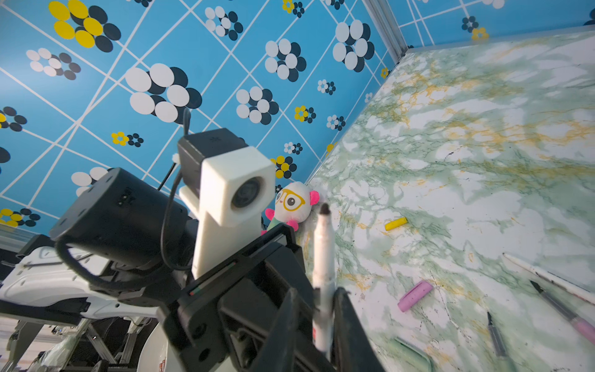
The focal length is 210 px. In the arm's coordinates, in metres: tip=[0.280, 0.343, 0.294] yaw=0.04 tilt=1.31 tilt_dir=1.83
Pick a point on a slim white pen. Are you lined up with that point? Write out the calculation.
Slim white pen: at (323, 275)
Spot straight below the gripper: (457, 362)
Error right in the image ≈ 0.014 m (as if seen from straight overhead; perspective puts the point's pixel left of the landing spot)
Error up in the image ≈ 0.004 m
Image right, in the arm's axes = (cos(yaw), sin(yaw)) = (cos(0.04), sin(0.04)) = (0.999, 0.040)
Image up, in the arm's axes = (-sin(yaw), cos(yaw)) = (-0.040, 0.999)
Move = error right * image right + error up * image up = 0.014 * (0.999, 0.040) + 0.004 * (-0.040, 0.999) = (0.014, 0.005) m
Goal = tip + move = (0.280, 0.343) + (0.014, 0.005) = (0.294, 0.348) m
Distance to move = sqrt(0.014^2 + 0.005^2) = 0.015 m
Lined up (within 0.02 m)? 0.015 < 0.02, so yes
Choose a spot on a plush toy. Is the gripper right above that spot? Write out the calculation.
Plush toy: at (296, 199)
Spot straight below the gripper: (457, 362)
Error right in the image ≈ -0.222 m
Error up in the image ≈ 0.310 m
Image right, in the arm's axes = (cos(yaw), sin(yaw)) = (cos(0.04), sin(0.04)) = (0.999, 0.040)
Image up, in the arm's axes = (-sin(yaw), cos(yaw)) = (-0.040, 0.999)
Move = error right * image right + error up * image up = -0.222 * (0.999, 0.040) + 0.310 * (-0.040, 0.999) = (-0.234, 0.301) m
Goal = tip + move = (0.280, 0.343) + (-0.234, 0.301) = (0.046, 0.644) m
Distance to move = sqrt((-0.234)^2 + 0.301^2) = 0.381 m
Lined up (within 0.02 m)? 0.381 >= 0.02, so no
